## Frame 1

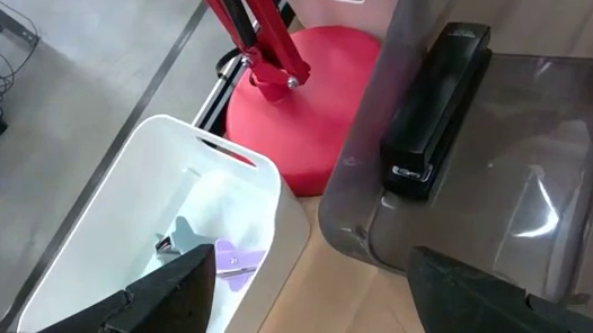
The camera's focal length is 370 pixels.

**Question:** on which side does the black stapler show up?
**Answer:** right

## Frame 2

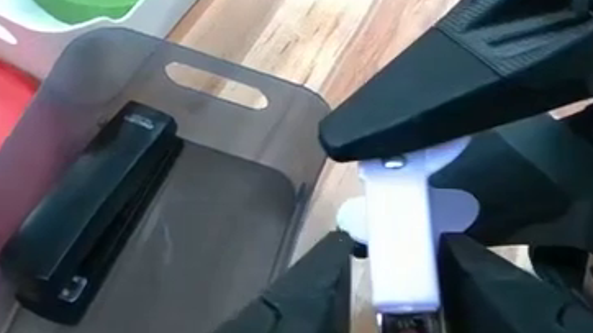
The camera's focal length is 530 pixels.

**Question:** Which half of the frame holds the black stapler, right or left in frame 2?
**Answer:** left

